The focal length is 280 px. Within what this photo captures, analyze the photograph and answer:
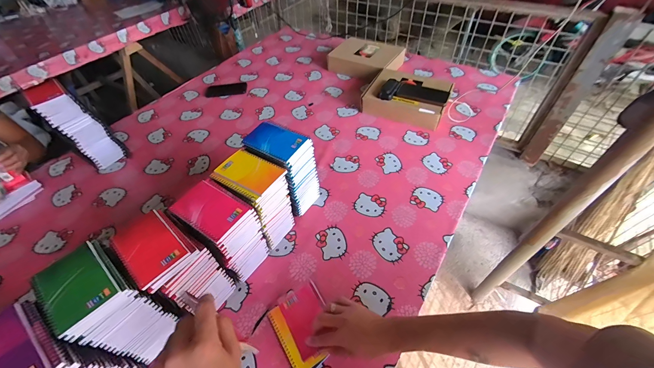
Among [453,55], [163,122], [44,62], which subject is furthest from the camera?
[44,62]

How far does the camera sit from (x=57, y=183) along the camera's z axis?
87.8 centimetres

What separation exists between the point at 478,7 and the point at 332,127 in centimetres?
79.4

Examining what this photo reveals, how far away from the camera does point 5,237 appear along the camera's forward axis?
29.70 inches

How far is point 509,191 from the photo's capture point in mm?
1609

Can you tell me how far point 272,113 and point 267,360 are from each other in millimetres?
820

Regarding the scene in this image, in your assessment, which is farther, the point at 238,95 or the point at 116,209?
the point at 238,95

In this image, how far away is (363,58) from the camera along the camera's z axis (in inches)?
46.48

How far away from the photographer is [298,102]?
3.656 ft

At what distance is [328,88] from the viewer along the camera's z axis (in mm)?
1167

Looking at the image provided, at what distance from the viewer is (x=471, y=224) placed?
5.773ft

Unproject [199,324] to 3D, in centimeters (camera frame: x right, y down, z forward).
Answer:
(-12.9, 14.2, 27.8)

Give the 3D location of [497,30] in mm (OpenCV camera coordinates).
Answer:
(714, -642, 1159)

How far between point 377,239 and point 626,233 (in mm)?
1411

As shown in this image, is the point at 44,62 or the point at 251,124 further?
the point at 44,62

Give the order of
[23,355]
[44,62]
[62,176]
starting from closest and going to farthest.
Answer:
[23,355] < [62,176] < [44,62]

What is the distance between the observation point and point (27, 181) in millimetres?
857

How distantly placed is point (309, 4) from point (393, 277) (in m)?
1.521

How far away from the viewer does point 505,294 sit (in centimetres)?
148.7

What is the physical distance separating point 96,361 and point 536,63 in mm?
1879

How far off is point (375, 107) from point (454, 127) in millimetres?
278

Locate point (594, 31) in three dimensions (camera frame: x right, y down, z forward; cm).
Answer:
(91.1, -51.9, 94.0)

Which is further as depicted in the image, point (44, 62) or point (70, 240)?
point (44, 62)
